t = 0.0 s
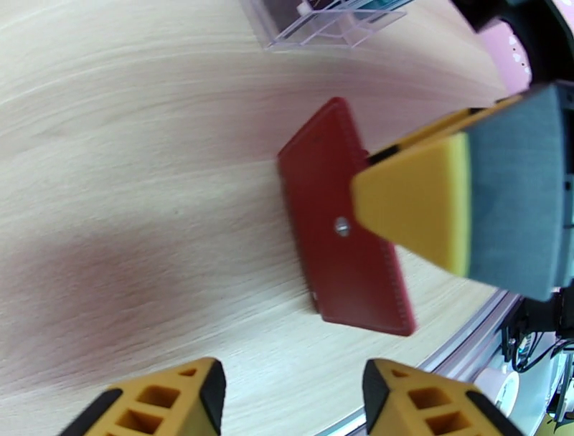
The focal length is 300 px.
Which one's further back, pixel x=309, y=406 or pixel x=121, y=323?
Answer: pixel x=309, y=406
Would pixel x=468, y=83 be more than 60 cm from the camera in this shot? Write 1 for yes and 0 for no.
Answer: 0
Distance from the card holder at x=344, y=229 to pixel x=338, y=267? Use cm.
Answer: 2.4
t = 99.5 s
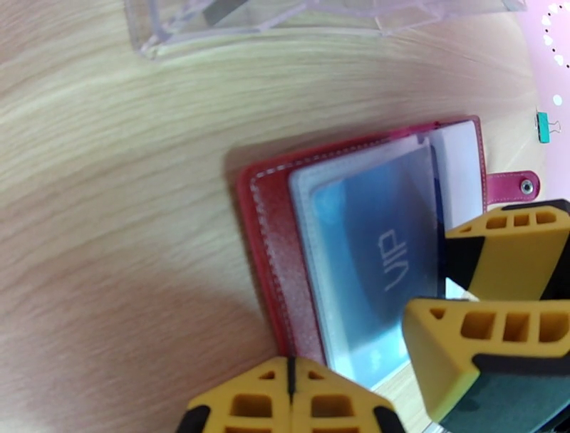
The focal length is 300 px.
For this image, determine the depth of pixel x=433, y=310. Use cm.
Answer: 7.9
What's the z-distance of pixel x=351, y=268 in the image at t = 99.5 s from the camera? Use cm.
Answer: 8.8
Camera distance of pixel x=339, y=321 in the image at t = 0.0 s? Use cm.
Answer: 16.3
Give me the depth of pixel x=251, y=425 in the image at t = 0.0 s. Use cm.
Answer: 15.6
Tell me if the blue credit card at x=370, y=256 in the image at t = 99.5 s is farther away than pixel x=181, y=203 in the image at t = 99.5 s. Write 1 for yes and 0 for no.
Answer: 1
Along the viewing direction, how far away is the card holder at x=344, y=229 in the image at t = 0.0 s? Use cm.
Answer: 13.6
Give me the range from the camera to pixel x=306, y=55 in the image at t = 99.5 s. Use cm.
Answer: 8.3
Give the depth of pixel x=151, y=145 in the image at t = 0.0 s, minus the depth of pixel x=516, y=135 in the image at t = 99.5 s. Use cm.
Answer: -6.7
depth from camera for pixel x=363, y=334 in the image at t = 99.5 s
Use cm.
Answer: 9.5
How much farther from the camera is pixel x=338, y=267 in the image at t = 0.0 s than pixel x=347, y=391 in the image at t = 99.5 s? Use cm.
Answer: 8.1
